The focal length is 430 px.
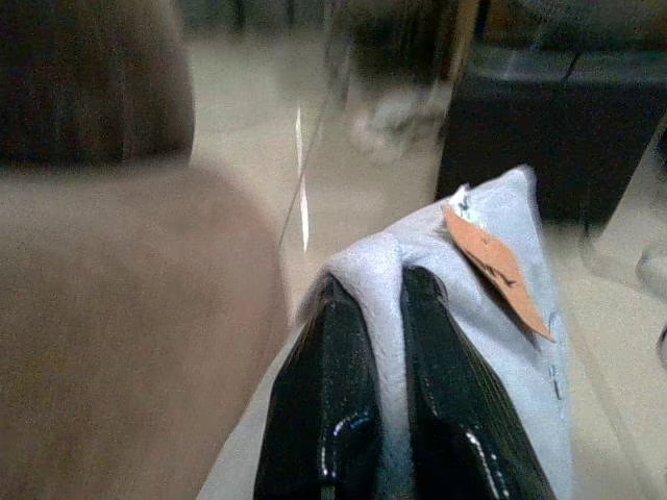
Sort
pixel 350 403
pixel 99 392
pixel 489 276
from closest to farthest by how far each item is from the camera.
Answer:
pixel 350 403
pixel 489 276
pixel 99 392

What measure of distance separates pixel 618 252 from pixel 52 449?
989 millimetres

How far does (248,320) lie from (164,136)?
9.57 inches

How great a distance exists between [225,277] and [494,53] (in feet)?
2.542

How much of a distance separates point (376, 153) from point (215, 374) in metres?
1.048

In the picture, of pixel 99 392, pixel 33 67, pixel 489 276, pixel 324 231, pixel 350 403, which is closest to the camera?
pixel 350 403

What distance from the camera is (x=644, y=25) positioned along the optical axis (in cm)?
85.1

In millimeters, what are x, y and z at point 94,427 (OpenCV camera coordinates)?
(-107, 79, 190)

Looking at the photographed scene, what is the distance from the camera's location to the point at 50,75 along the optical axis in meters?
0.354

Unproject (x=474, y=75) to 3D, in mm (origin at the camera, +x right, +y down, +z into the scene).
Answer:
(268, -340, 820)

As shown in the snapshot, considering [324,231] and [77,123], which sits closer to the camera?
[77,123]

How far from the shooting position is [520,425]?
60 mm

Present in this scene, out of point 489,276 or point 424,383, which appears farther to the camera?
point 489,276

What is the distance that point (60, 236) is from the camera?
281mm

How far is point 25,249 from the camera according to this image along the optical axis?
266 mm

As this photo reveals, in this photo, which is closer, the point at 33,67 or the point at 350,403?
the point at 350,403

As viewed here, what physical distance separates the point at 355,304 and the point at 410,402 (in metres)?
0.020

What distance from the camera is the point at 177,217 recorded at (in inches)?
12.87

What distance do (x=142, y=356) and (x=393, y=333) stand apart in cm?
19.2

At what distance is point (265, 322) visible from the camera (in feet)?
0.916

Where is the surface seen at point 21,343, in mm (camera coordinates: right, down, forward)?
(-157, 46, 213)

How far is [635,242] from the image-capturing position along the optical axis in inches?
35.36

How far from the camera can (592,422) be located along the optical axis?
23.52 inches
